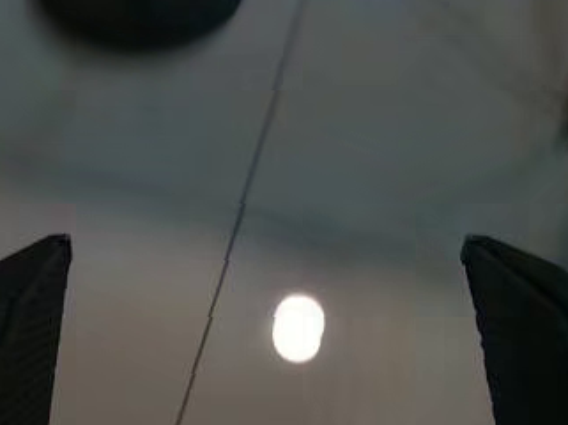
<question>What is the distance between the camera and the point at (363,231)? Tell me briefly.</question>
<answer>The point at (363,231) sits 91.0 centimetres from the camera.</answer>
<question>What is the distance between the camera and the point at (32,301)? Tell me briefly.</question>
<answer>The point at (32,301) sits 8.9 centimetres from the camera.</answer>
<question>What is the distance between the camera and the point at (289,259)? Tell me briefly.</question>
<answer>The point at (289,259) sits 88.8 centimetres from the camera.</answer>
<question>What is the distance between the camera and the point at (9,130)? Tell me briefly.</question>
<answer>The point at (9,130) sits 93.4 centimetres from the camera.</answer>
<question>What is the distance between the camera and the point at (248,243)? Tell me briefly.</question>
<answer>The point at (248,243) sits 89.2 centimetres from the camera.</answer>
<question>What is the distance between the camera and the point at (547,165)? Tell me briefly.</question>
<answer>The point at (547,165) sits 96.7 centimetres from the camera.</answer>
